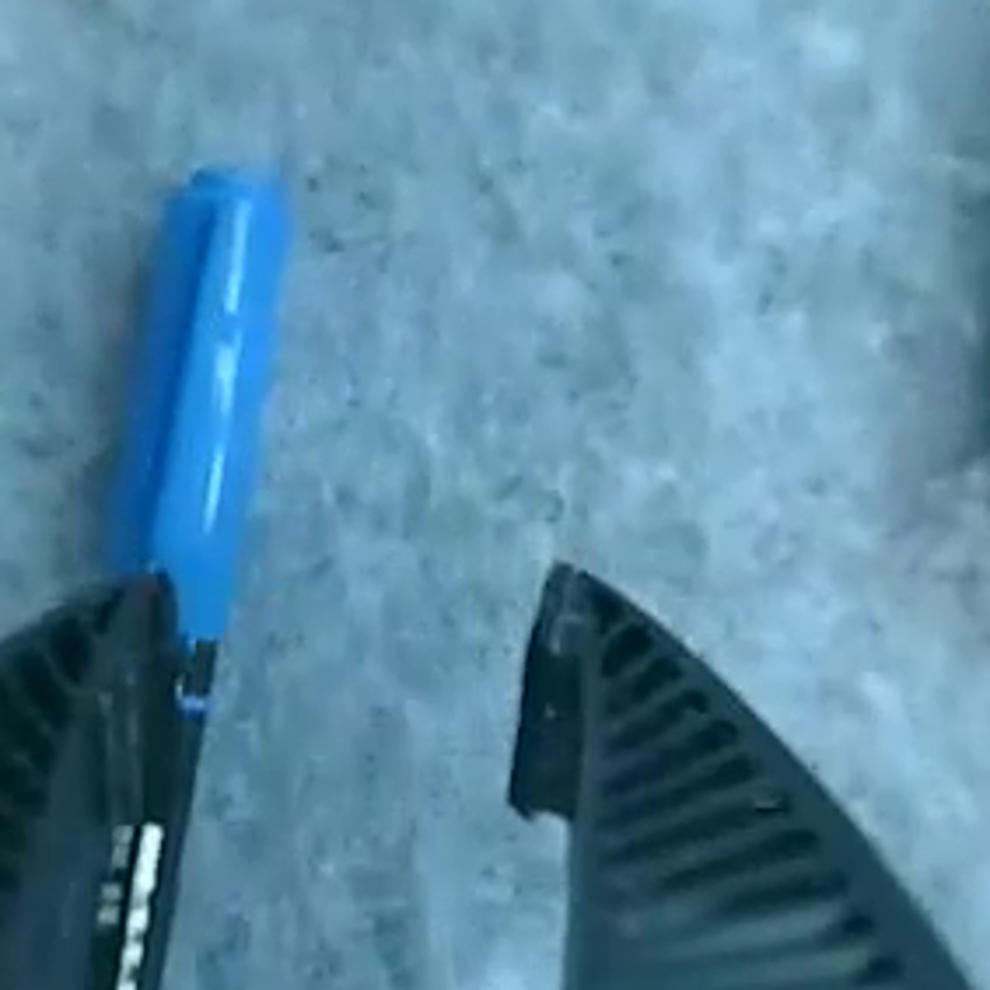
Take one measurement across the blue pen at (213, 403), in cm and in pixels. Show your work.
Actual span ≈ 1.2 cm
Endpoints: (127, 387), (264, 414)
Apparent span = sqrt((264 - 127)^2 + (414 - 387)^2) = 140 px
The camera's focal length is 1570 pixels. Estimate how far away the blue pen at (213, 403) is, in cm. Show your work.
Depth = focal length * actual span / apparent span = 1570 * 1.2 / 140 = 13.5 cm
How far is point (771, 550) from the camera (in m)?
0.143
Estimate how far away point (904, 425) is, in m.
0.144
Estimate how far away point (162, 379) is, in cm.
13.6
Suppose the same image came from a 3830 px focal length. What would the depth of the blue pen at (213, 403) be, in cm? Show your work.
Depth = focal length * actual span / apparent span = 3830 * 1.2 / 140 = 32.8 cm
